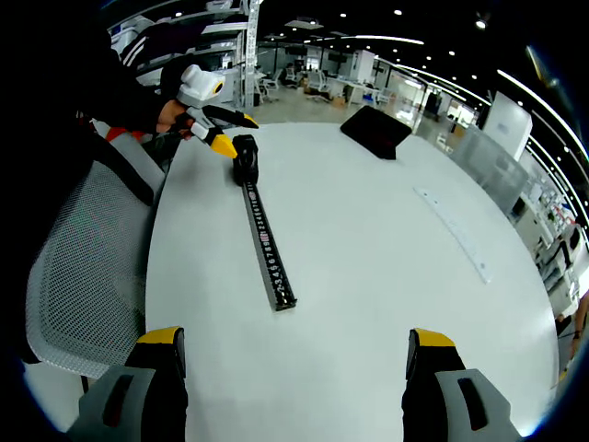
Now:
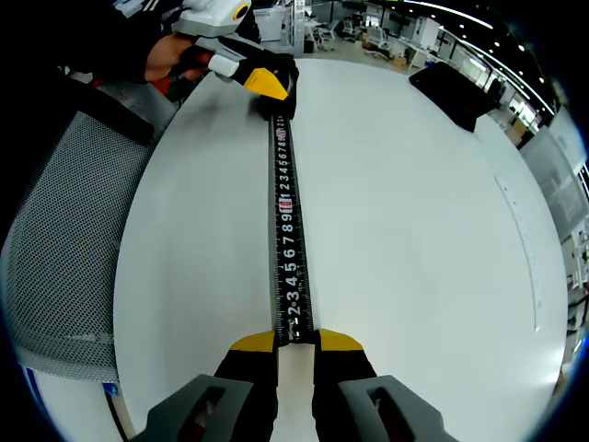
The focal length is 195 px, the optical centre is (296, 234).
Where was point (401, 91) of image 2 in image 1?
[334, 141]
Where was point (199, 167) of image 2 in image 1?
[201, 218]
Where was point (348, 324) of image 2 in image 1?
[316, 292]
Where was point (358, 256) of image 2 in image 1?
[313, 256]
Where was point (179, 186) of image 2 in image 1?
[190, 231]
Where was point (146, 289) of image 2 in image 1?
[178, 299]
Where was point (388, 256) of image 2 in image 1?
[331, 253]
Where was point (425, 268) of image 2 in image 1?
[358, 256]
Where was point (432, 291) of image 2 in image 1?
[366, 268]
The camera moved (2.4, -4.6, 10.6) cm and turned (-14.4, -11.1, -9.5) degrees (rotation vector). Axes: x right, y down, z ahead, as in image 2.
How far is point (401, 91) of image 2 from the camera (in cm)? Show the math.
Same point in image 1: (334, 141)
Lens distortion: too large to triangulate
Estimated depth ≈ 28.5 cm
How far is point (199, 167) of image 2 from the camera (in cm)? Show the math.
Same point in image 1: (201, 218)
Lens distortion: too large to triangulate
Estimated depth ≈ 19.0 cm
